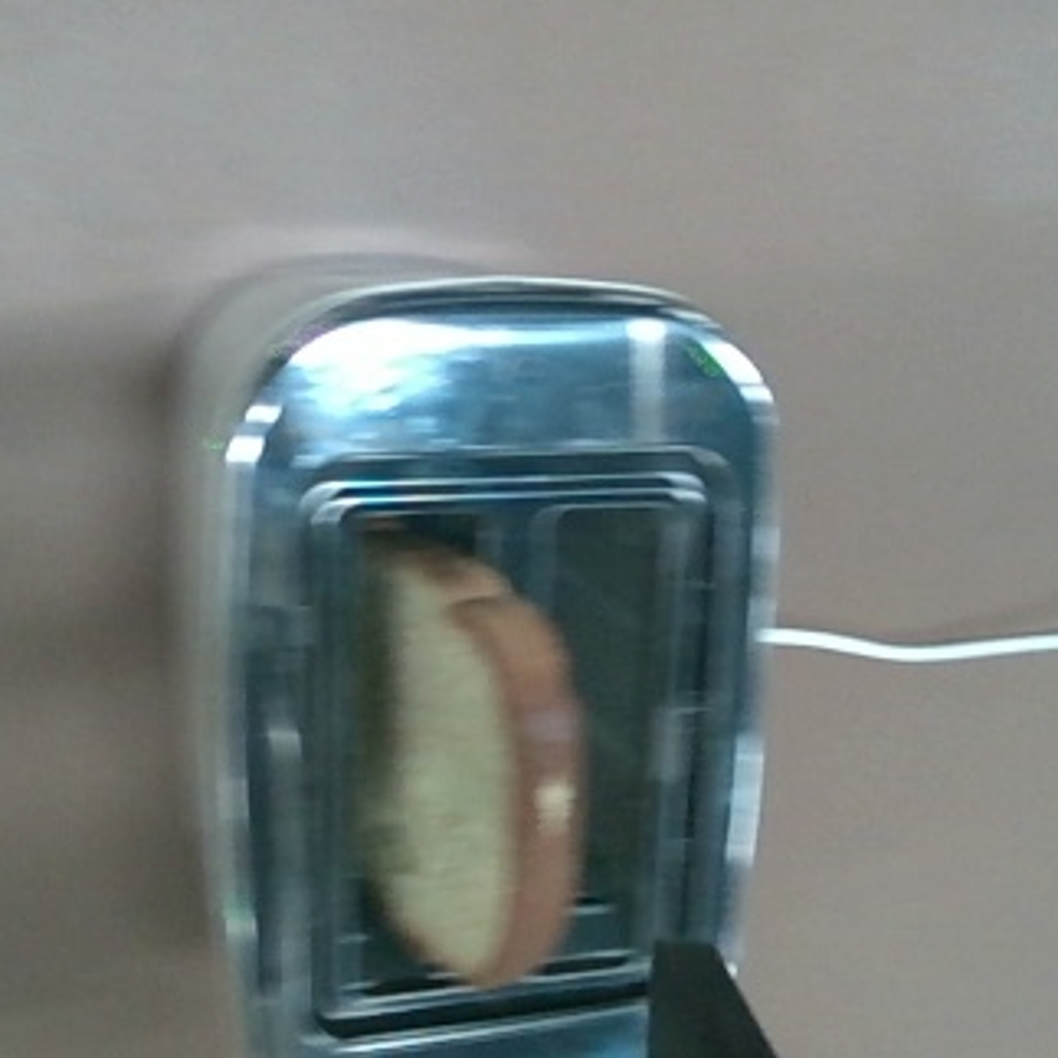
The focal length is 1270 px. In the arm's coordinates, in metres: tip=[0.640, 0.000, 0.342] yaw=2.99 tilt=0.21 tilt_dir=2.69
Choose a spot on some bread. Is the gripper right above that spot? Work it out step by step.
Bread: at (473, 794)
Where the gripper would land: (165, 509)
Offset right in the picture ~ 0.063 m
Offset up in the picture ~ -0.036 m
Picture right, in the arm's axes = (cos(yaw), sin(yaw)) = (cos(2.99), sin(2.99)) = (-0.989, 0.151)
Picture up, in the arm's axes = (-sin(yaw), cos(yaw)) = (-0.151, -0.989)
Move = offset right * picture right + offset up * picture up = 0.063 * (-0.989, 0.151) + (-0.036) * (-0.151, -0.989) = (-0.057, 0.045) m
Goal = tip + move = (0.640, 0.000) + (-0.057, 0.045) = (0.583, 0.045) m
Distance to move = sqrt((-0.057)**2 + 0.045**2) = 0.073 m
Lined up (within 0.02 m)? 0.073 >= 0.02, so no
